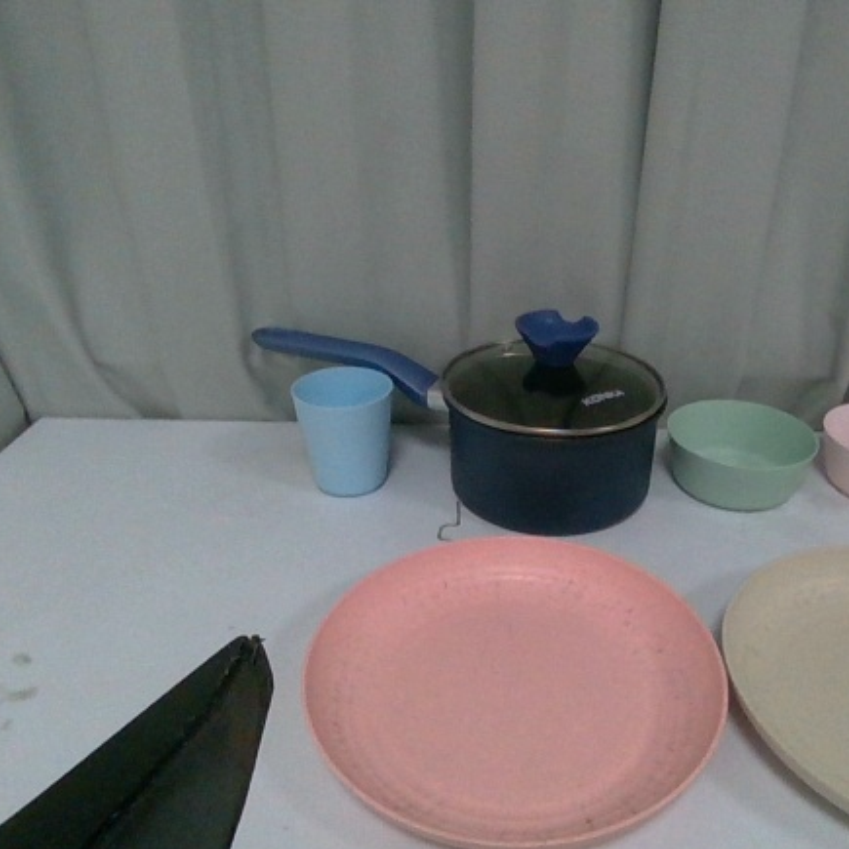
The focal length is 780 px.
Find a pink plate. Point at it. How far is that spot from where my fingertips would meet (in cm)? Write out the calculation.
Where the fingertips would meet: at (567, 644), depth ~ 10.2 cm
Pink plate: at (514, 693), depth ~ 44.4 cm
Forward = object depth - fingertip depth = 44.4 - 10.2 = 34.2 cm
Right of the fingertips ~ 0.0 cm
Down from the fingertips ~ 10.1 cm
Straight-line distance = sqrt(forward**2 + right**2 + down**2) = sqrt(34.2**2 + 0.0**2 + 10.1**2) = 35.7 cm
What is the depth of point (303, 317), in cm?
63.8
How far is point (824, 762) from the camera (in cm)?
38.6
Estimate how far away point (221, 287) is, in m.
0.621
